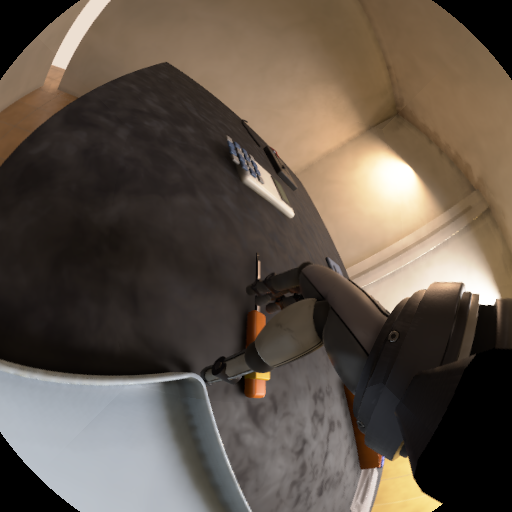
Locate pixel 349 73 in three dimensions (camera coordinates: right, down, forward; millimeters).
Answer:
(949, -1853, 1072)

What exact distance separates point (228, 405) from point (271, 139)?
218.2cm

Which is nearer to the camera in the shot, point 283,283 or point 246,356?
point 246,356

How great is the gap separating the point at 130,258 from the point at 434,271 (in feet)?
6.378

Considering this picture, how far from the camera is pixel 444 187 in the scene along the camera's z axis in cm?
109.8

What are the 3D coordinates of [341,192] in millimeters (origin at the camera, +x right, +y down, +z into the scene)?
(954, -709, 1859)

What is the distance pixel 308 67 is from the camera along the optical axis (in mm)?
1047

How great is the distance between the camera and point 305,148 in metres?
1.959

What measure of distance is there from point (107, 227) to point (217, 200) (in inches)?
6.48

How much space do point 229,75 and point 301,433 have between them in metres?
1.999

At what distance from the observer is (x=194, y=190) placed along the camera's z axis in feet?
0.717

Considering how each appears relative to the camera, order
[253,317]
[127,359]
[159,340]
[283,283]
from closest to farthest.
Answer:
[127,359]
[159,340]
[283,283]
[253,317]

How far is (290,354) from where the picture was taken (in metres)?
0.075

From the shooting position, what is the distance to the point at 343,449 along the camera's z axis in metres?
0.184

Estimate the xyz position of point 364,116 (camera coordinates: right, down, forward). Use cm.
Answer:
(132.4, -170.2, 156.2)

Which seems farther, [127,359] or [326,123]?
[326,123]

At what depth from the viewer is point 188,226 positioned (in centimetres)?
18.2

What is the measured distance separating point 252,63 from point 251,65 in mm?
22

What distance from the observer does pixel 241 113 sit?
4.712 feet

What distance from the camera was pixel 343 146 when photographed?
6.333 ft

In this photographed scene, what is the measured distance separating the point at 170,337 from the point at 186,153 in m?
0.254

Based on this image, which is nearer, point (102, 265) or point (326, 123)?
point (102, 265)

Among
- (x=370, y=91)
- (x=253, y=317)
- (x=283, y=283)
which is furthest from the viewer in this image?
(x=370, y=91)
